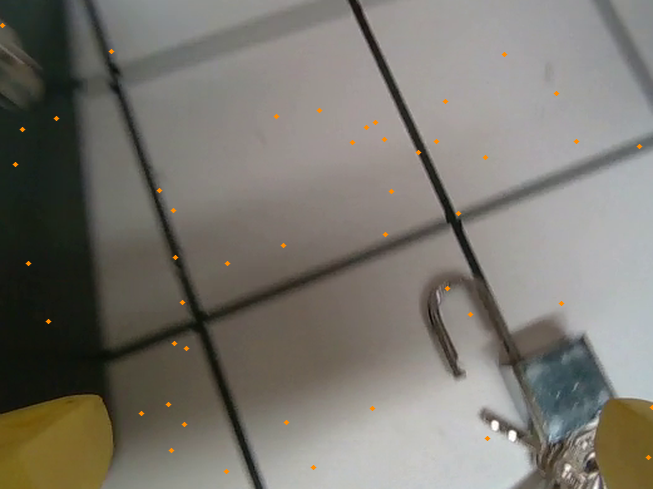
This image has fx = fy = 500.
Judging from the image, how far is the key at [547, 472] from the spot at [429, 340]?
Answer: Best guess: 0.060 meters.
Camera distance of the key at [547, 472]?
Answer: Close to 0.168 meters.
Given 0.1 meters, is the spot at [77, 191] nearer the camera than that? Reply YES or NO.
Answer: NO.
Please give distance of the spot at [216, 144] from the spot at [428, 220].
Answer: It comes to 0.085 meters.
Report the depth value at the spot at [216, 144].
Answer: 0.190 meters, roughly.
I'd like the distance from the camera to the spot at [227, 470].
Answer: 0.168 meters, roughly.
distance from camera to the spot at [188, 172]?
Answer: Estimated at 0.188 meters.
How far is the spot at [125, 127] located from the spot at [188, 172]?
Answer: roughly 0.031 meters
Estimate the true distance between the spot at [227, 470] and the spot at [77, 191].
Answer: About 0.111 meters apart.
